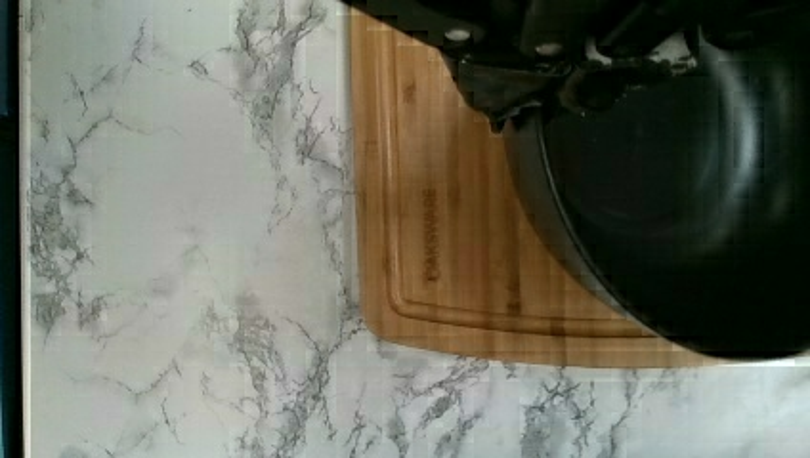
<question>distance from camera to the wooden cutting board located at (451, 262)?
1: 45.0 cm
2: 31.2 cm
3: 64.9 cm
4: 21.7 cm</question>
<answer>2</answer>
